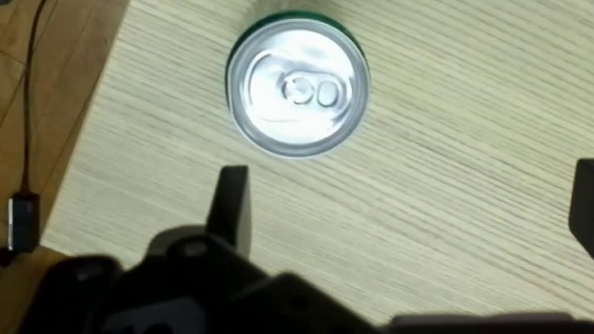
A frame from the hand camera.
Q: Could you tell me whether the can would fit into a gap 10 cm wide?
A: yep
